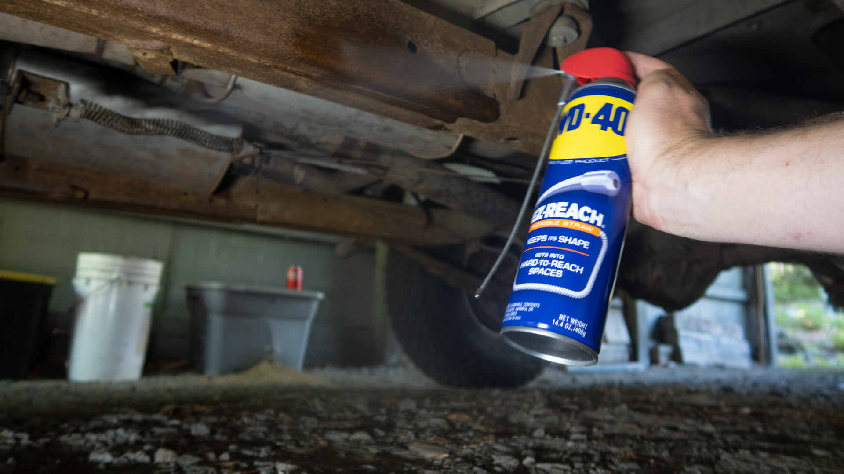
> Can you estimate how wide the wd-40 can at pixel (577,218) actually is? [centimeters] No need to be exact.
8
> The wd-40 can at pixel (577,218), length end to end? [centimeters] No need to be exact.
26
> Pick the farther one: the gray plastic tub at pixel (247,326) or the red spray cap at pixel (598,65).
gray plastic tub
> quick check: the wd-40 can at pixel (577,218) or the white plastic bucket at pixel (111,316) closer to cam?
wd-40 can
